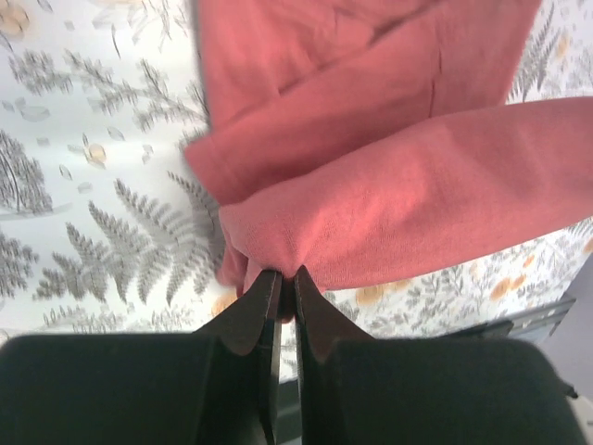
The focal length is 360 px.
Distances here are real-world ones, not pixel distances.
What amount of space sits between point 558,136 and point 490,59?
4.61 inches

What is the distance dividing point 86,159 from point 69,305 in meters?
0.099

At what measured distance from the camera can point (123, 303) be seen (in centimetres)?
24.6

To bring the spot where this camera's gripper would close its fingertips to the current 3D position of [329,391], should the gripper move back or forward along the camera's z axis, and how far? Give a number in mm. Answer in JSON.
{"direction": "back", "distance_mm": 100}

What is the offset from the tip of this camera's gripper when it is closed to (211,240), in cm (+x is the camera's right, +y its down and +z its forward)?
(-5.2, -0.8, 10.3)

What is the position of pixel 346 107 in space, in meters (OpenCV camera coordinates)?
(0.037, -0.077, 0.234)

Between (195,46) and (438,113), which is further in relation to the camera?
(438,113)

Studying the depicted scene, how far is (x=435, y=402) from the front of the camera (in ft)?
0.098

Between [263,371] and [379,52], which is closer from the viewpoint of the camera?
[263,371]

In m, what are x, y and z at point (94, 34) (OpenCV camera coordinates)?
(-0.091, -0.089, 0.167)

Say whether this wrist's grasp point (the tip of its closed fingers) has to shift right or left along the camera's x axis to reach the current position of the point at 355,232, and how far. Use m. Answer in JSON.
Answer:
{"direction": "right", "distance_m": 0.029}

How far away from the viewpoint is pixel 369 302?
0.378 meters

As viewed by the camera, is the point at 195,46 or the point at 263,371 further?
the point at 195,46

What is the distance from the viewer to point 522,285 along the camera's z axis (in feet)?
1.772

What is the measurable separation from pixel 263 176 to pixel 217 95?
0.056m

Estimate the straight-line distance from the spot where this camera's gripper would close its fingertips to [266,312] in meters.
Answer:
0.057

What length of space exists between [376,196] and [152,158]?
128 millimetres

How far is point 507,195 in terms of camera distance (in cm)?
17.1

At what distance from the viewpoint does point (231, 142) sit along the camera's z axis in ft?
0.704

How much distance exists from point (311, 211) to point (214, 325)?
0.070m

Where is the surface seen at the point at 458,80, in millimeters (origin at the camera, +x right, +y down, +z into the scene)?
(124, -107, 264)

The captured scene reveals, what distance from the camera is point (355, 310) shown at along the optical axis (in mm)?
375

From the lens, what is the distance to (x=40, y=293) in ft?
0.710

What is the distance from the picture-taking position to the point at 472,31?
0.249 meters

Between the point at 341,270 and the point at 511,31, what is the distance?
0.799 ft

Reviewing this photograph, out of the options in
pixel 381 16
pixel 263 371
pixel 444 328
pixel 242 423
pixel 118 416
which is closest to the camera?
pixel 118 416

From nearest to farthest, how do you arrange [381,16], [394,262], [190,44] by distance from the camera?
[394,262], [190,44], [381,16]
